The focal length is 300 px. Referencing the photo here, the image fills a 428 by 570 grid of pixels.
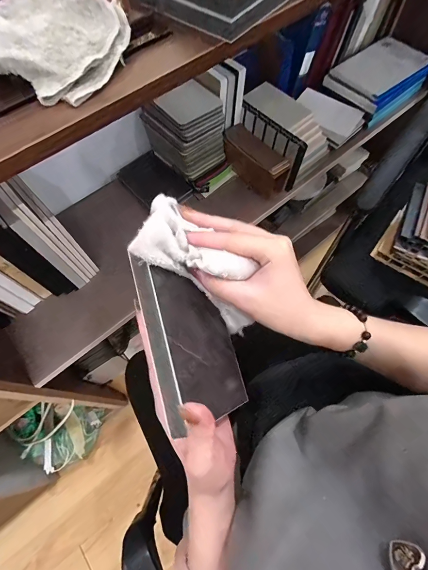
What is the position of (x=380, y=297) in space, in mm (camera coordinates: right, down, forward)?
(379, 29, 687)

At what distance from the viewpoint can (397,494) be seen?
7.81 inches

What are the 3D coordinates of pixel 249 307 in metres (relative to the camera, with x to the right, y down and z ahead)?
(0.030, 0.019, 0.255)

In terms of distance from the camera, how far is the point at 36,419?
31.46 inches

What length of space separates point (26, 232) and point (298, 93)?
0.689 m

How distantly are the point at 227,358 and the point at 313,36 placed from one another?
0.703 meters

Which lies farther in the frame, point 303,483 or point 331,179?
point 331,179

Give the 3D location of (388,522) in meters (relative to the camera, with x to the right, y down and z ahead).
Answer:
(0.110, 0.150, 0.190)

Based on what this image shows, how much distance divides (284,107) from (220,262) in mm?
589

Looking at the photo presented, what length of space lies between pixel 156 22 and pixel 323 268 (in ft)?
1.848

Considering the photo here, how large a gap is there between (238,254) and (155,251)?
0.227 feet

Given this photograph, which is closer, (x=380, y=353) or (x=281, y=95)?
(x=380, y=353)

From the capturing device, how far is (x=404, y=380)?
0.992ft

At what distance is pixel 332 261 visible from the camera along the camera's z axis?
27.51 inches

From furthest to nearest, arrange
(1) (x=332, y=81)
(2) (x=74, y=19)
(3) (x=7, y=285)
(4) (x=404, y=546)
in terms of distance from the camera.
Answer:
(1) (x=332, y=81)
(3) (x=7, y=285)
(2) (x=74, y=19)
(4) (x=404, y=546)

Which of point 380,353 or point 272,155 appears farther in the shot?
point 272,155

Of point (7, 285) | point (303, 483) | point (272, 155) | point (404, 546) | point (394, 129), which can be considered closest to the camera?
point (404, 546)

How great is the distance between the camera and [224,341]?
0.296m

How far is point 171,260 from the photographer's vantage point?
0.242m

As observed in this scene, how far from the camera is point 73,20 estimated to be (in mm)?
270

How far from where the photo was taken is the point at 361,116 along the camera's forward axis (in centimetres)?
69.0

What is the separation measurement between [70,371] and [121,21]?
68.0 centimetres

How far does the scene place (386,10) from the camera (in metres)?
0.694
